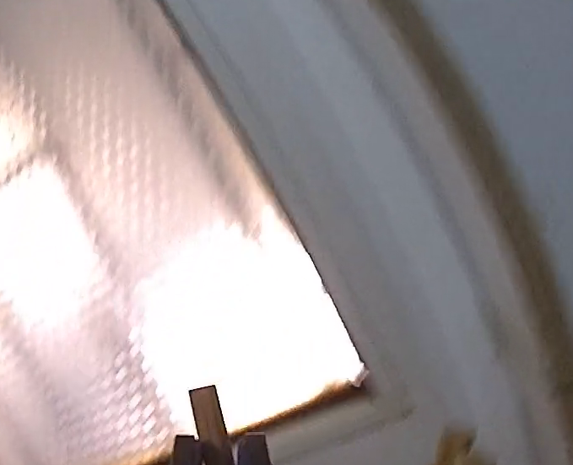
Input: Give me the range from the camera to the spot at 546,167. In centimeters, please.
Output: I'd say 10.7 cm.
Input: Range to the spot at 538,304? In centimeters, please.
Output: I'd estimate 10.9 cm.
Input: Quick one: depth of the spot at 342,257? In centimeters, please.
Output: Maybe 27.1 cm.
Input: Looking at this photo, what's the depth of the spot at 166,218? In centimeters, please.
Output: 32.2 cm from the camera.
Input: Along the viewing direction, how far away is the spot at 363,276? In centimeters, please.
Output: Close to 26.9 cm.
Input: How distant is the spot at 342,257 from the spot at 466,60? In centimeters, please.
Output: 17.2 cm
Input: Estimate the camera's range to the spot at 57,23. In centimeters, please.
Output: Somewhere near 35.1 cm.
